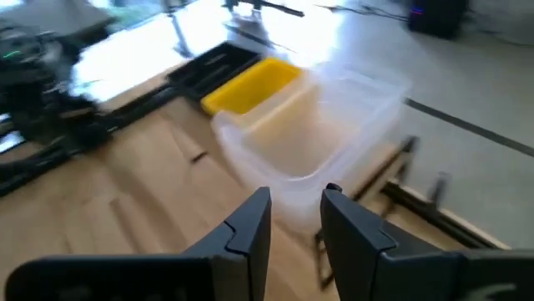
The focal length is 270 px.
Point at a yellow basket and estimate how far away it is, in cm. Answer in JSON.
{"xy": [265, 78], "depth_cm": 48.2}
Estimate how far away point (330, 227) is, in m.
0.09
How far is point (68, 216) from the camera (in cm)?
58.1
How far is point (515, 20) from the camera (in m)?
2.35
